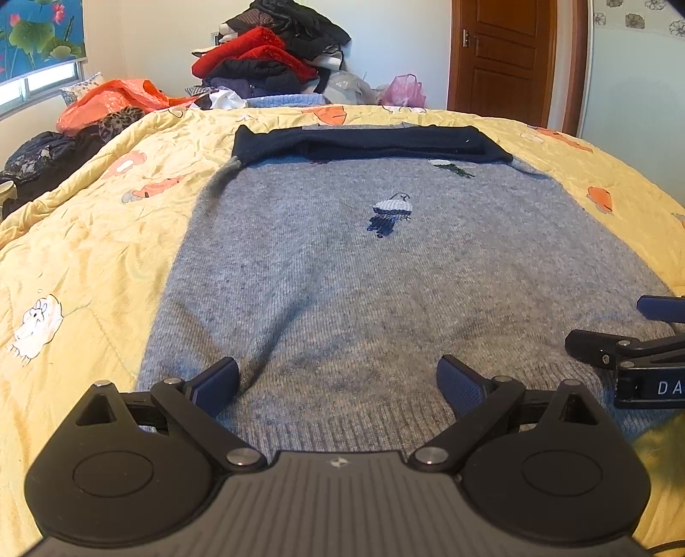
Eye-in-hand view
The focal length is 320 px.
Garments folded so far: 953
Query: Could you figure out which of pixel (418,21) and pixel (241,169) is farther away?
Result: pixel (418,21)
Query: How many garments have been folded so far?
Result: 953 garments so far
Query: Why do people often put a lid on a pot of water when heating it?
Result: A lid traps heat and steam, so the water boils sooner.
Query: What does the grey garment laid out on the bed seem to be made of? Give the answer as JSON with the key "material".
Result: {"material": "knitted fabric"}
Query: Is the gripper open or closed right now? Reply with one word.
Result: Open
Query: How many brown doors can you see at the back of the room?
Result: There is one brown door.
